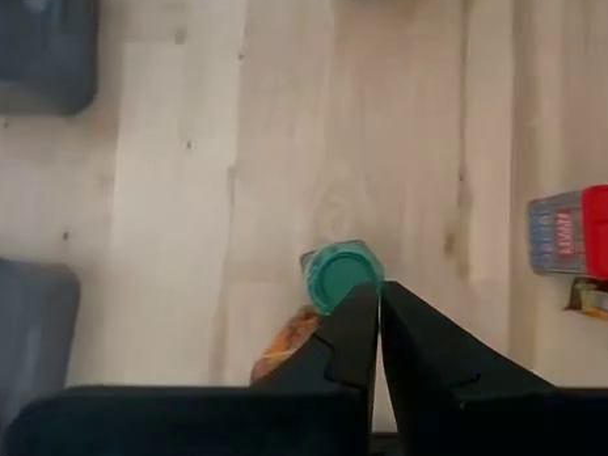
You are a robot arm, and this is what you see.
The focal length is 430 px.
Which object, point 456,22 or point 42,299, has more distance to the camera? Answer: The farther one is point 456,22.
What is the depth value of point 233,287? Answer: The depth is 13.5 in.
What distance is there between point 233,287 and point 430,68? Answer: My estimate is 9.8 in.
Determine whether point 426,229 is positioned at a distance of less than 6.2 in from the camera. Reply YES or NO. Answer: NO
